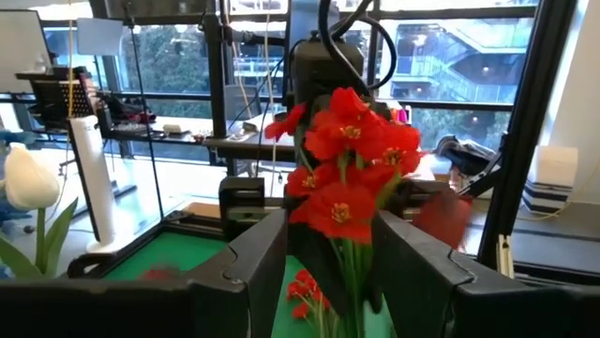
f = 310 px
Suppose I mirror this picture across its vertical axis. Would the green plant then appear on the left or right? Right
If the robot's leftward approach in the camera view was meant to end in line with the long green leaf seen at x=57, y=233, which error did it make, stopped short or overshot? Stopped short
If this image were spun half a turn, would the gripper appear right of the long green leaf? No
